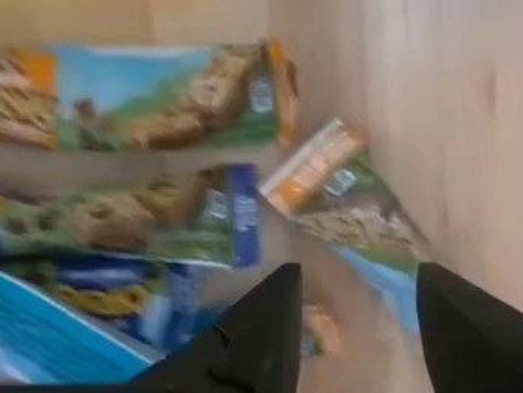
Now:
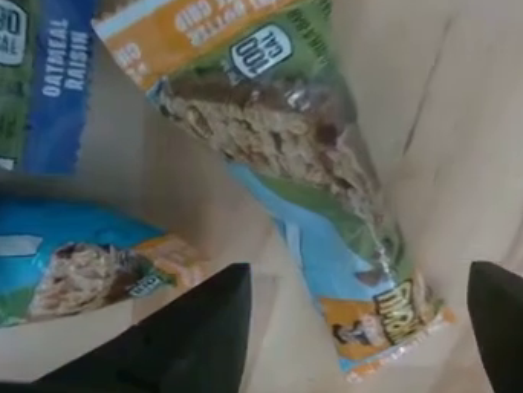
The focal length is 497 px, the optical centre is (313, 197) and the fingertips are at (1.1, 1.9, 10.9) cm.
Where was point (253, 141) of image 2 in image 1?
[347, 228]
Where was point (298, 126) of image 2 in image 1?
[369, 213]
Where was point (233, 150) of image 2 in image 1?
[337, 236]
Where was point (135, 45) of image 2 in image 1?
[278, 194]
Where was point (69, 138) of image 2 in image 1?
[253, 250]
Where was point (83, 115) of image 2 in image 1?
[257, 237]
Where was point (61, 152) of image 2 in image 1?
[250, 256]
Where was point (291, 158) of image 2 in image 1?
[370, 232]
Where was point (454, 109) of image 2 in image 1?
[465, 192]
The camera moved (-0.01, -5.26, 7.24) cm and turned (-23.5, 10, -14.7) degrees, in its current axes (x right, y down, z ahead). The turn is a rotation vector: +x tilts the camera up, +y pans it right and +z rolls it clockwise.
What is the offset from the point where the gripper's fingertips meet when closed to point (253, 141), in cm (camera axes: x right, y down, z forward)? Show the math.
In image 1: (347, 228)
Lens distortion: small
Without the rotation = (347, 228) rotated by (23.5, -10, 14.7) degrees = (277, 15)
Parallax in y = 15 - 141 = -126 px
Pixels from centre = 15 - 197 = -182 px
Depth = (focal length * move down - pixels from centre * move ahead) / parallax = (497 * (-5.26) - (-182) * 7.24) / (-126) = (-2614.22 - (-1317.68)) / (-126) = -1296.54 / (-126) = 10.3 cm
Right of the camera = (x - centre x) * depth / focal length = (253 - 313) * 10.3 / 497 = -1.2 cm
Down from the camera = (y - centre y) * depth / focal length = (141 - 197) * 10.3 / 497 = -1.2 cm
Offset = (right, down, depth) - fingertips = (-1.2, -1.2, 10.3) - (1.1, 1.9, 10.9) = (-2.3, -3.1, -0.6) cm
Between the fingers? no
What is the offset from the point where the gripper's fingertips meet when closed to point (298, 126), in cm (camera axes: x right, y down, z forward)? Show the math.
In image 1: (369, 213)
Lens distortion: small
Without the rotation = (369, 213) rotated by (23.5, -10, 14.7) degrees = (304, 5)
Parallax in y = 5 - 126 = -121 px
Pixels from centre = 5 - 197 = -192 px
Depth = (focal length * move down - pixels from centre * move ahead) / parallax = (497 * (-5.26) - (-192) * 7.24) / (-121) = (-2614.22 - (-1390.08)) / (-121) = -1224.14 / (-121) = 10.1 cm
Right of the camera = (x - centre x) * depth / focal length = (298 - 313) * 10.1 / 497 = -0.3 cm
Down from the camera = (y - centre y) * depth / focal length = (126 - 197) * 10.1 / 497 = -1.4 cm
Offset = (right, down, depth) - fingertips = (-0.3, -1.4, 10.1) - (1.1, 1.9, 10.9) = (-1.4, -3.3, -0.8) cm
Between the fingers? no
